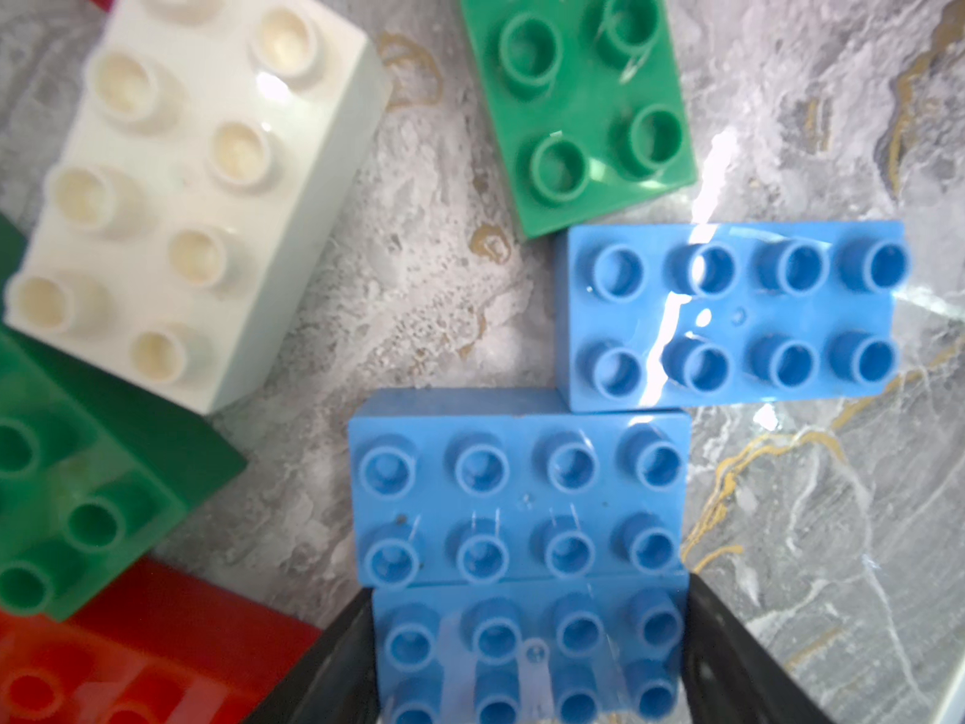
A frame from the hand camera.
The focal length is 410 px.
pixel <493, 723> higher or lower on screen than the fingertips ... Lower
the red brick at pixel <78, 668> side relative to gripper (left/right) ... Left
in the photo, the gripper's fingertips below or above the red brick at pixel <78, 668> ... Above
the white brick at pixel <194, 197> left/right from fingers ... 2.1 in left
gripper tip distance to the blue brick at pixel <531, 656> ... 0.6 in
